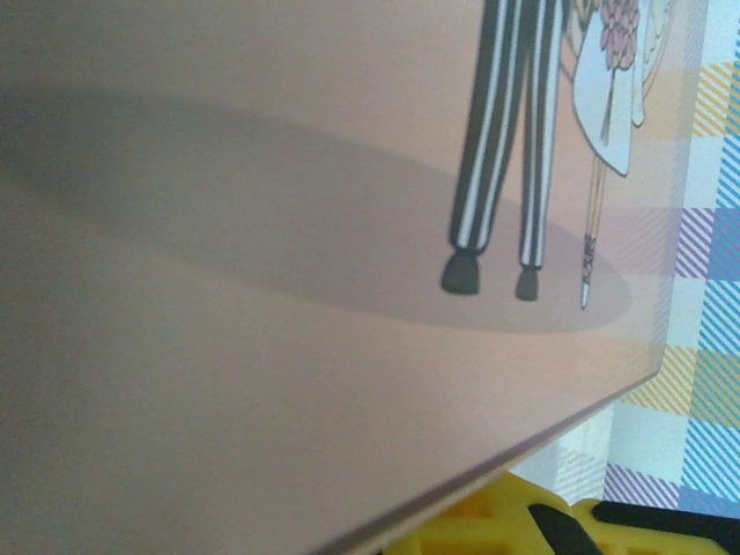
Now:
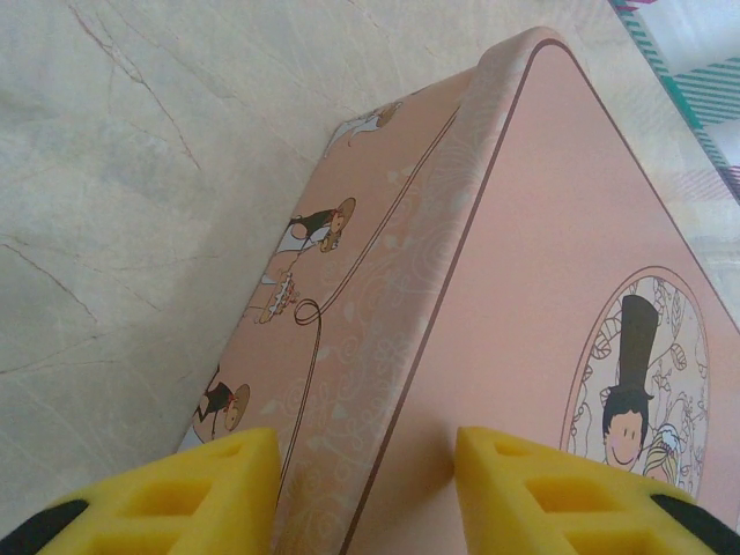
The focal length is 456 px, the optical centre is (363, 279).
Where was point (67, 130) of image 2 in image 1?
out of view
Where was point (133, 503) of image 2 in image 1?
on the gripper
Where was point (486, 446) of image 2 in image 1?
on the gripper
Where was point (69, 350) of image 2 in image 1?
out of view
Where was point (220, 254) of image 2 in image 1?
out of view
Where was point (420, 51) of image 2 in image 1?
out of view
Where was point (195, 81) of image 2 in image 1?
out of view
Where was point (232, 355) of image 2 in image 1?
out of view
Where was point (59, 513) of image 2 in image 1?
on the gripper
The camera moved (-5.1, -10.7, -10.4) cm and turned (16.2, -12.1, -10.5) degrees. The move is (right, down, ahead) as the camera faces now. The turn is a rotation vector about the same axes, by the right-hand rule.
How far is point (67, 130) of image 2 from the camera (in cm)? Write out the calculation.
In image 1: out of view, so can't triangulate
Estimated depth ≈ 12.5 cm
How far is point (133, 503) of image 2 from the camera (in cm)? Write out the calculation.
In image 1: it moves with the camera, so can't triangulate
Estimated depth ≈ 6.4 cm
